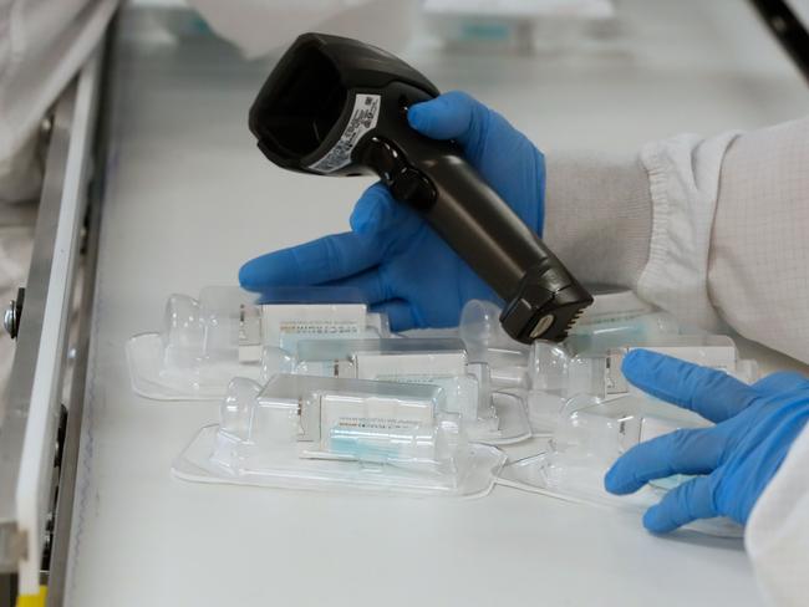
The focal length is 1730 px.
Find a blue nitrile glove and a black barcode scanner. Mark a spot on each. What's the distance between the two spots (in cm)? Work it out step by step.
Blue nitrile glove: pixel (406, 236), depth ≈ 88.3 cm
Black barcode scanner: pixel (417, 171), depth ≈ 85.3 cm
Gap in the image plane ≈ 3.2 cm
Depth gap = 88.3 - 85.3 = 3.0 cm
Distance = √(gap in the image plane² + depth gap²) = √(3.2² + 3.0²) = 4.4 cm
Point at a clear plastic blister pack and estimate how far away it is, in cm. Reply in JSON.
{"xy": [340, 438], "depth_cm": 76.6}
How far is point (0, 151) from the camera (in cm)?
91.1
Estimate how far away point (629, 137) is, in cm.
109.0
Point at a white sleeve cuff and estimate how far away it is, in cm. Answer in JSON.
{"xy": [682, 225], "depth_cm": 89.0}
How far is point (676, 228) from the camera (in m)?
0.891
